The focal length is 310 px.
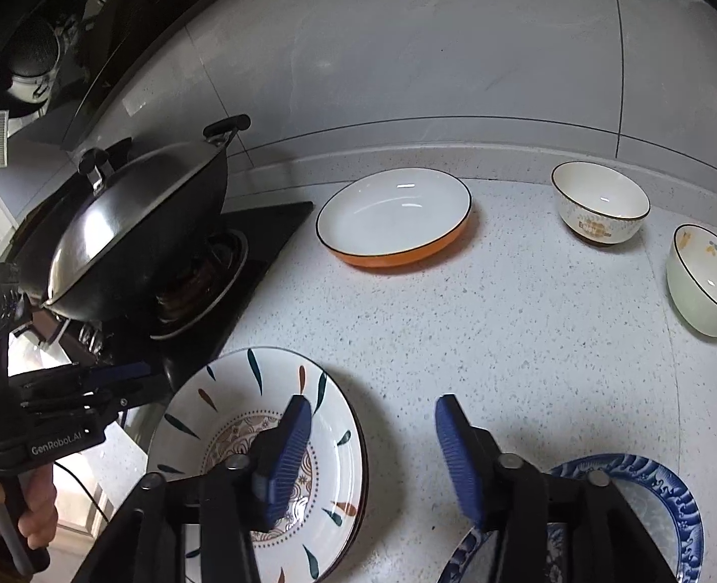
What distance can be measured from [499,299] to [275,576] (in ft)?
0.930

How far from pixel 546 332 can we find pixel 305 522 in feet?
0.774

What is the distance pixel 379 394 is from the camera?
0.232 m

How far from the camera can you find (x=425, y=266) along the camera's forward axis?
0.310 meters

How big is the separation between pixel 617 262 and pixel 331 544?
14.19 inches

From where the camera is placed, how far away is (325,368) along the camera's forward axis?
0.262 m

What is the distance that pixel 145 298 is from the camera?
33.1 cm

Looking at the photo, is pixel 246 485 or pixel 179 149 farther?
pixel 179 149

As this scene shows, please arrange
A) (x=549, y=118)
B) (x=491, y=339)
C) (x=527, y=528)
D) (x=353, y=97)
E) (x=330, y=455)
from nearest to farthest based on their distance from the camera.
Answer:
(x=527, y=528) → (x=330, y=455) → (x=491, y=339) → (x=549, y=118) → (x=353, y=97)

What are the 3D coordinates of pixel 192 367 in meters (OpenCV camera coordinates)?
(-0.187, 0.080, 0.307)

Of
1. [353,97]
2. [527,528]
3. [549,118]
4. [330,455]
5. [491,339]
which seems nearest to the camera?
[527,528]

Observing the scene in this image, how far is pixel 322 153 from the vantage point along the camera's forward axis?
0.465 meters

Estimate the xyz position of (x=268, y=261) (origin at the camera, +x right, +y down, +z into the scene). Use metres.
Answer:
(-0.117, -0.041, 0.393)

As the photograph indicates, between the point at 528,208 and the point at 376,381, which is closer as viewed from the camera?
the point at 376,381

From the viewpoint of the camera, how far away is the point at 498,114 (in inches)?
12.27

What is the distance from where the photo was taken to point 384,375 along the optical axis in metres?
0.242

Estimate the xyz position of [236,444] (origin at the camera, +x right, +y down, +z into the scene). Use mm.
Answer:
(-102, 122, 218)

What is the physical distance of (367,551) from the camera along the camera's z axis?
0.154 m

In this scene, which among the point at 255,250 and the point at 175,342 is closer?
the point at 175,342

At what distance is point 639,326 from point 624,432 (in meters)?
0.105

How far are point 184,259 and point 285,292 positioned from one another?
0.147 m

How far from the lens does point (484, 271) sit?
285 mm

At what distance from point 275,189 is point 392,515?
53.8cm
